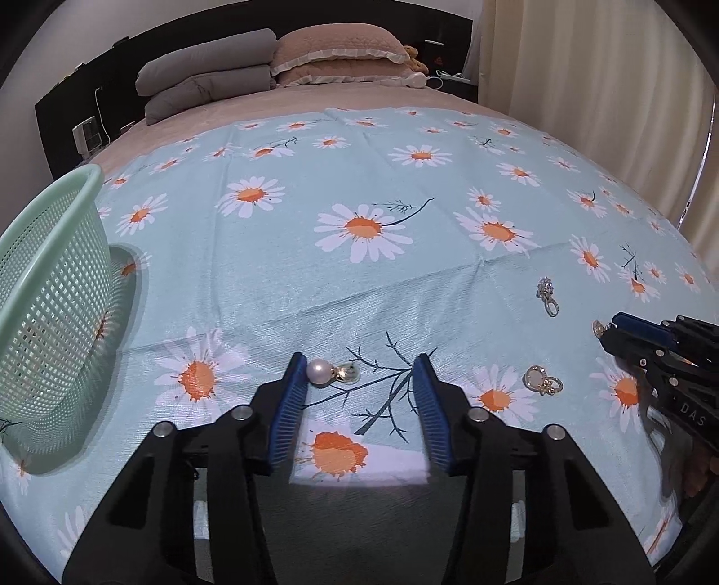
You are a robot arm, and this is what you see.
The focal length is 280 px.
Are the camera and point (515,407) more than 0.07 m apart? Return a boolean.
True

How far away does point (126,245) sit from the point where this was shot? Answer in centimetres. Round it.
17 cm.

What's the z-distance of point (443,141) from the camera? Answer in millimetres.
326 mm.

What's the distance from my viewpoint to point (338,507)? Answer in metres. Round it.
0.08 m.

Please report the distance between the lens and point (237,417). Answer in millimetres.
72 mm.

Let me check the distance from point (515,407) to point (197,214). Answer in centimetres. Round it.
25 cm.

